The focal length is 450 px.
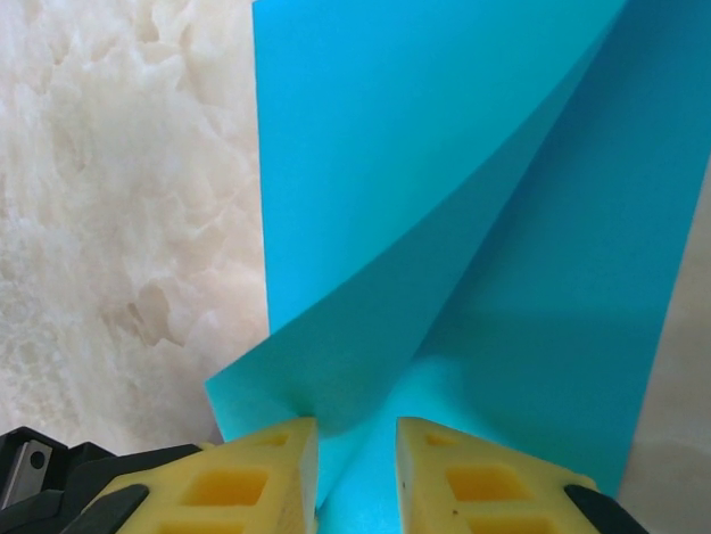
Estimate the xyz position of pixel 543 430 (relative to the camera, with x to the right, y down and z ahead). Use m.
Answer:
(0.036, 0.032, 0.086)

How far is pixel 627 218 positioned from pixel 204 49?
11.6 cm

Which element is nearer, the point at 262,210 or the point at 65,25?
the point at 262,210

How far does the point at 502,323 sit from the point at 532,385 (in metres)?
0.013

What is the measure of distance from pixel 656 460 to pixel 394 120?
0.258 ft

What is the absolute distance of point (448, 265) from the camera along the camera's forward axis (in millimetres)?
90

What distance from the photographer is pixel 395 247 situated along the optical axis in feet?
0.318

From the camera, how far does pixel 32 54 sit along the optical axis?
0.202m

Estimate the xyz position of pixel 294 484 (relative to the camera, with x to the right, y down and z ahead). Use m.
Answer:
(-0.009, 0.033, 0.067)

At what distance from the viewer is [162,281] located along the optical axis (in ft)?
0.570

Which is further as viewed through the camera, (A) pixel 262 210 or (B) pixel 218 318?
(B) pixel 218 318

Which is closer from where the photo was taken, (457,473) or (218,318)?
(457,473)

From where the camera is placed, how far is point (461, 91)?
0.081 m

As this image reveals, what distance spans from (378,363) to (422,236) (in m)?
0.030

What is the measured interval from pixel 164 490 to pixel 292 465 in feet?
0.062

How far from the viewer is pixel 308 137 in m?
0.107

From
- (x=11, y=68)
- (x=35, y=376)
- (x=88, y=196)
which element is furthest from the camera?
(x=35, y=376)

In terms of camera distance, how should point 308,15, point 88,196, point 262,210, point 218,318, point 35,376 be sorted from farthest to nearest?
point 35,376
point 88,196
point 218,318
point 262,210
point 308,15

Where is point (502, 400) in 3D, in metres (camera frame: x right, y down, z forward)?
(0.030, 0.027, 0.090)

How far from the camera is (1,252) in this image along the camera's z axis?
0.314 m

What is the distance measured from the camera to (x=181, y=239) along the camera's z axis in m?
0.158

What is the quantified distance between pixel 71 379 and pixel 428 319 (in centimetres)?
27.6

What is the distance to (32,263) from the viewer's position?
0.274 meters
